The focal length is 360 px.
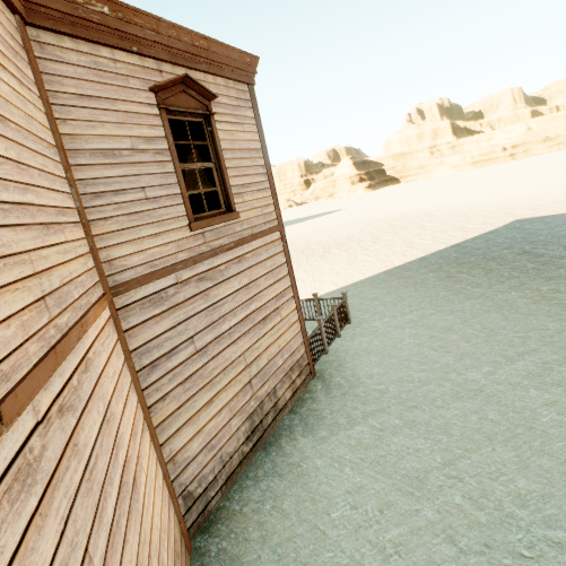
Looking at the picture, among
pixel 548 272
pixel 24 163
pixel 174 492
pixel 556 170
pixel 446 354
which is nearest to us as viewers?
pixel 24 163

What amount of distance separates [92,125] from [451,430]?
6915mm

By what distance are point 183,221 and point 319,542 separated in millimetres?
4686

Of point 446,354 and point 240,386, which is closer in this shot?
point 240,386

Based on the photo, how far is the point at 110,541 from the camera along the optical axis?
2541 millimetres

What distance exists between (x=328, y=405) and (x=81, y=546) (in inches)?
232

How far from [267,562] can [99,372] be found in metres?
3.36

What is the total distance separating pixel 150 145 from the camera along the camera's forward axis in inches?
193

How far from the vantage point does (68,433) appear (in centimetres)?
232

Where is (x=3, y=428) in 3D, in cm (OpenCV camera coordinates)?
(-126, 65, 164)

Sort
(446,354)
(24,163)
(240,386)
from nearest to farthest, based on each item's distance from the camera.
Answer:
1. (24,163)
2. (240,386)
3. (446,354)

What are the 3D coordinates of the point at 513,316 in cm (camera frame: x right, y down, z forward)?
(596, 85, 954)

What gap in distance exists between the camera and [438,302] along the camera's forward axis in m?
11.5

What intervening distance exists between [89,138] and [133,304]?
2.05 m

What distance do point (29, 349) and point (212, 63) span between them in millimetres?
5732

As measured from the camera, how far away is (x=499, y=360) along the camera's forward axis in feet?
25.5

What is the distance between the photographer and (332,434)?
6679 mm

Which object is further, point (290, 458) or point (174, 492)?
point (290, 458)

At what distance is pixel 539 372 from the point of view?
713 centimetres

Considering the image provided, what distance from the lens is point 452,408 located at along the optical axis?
263 inches

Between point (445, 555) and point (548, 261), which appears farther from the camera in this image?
point (548, 261)

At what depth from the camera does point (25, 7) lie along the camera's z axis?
3507mm

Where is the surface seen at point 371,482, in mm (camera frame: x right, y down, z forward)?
(1288, 2922, 5488)
